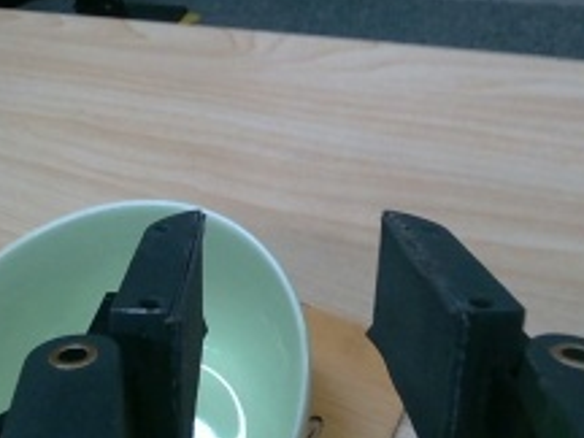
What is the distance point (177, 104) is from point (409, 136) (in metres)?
0.133

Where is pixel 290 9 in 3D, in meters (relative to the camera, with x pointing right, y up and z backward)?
(-0.006, 0.524, -1.473)

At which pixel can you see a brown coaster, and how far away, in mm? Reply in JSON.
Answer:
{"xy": [342, 431], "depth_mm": 195}

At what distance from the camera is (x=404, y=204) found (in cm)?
25.4

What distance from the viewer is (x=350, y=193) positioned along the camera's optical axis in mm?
263

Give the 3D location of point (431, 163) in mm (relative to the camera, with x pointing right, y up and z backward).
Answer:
(61, 24, -265)

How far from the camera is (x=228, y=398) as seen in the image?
0.645ft

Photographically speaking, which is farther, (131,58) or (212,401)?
(131,58)

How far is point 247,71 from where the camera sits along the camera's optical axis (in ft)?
1.100

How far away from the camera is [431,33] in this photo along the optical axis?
51.07 inches

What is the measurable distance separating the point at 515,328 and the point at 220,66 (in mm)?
297

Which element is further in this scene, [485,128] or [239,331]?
[485,128]

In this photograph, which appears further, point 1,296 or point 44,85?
point 44,85

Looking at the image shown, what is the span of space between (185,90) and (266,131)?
68 millimetres

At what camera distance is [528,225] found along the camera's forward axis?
235 mm

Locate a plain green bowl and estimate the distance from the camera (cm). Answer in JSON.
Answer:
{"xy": [9, 355], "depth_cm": 18.7}

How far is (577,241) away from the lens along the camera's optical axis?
0.227 m

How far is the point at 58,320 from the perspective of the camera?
198 mm

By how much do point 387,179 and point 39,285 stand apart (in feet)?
0.497
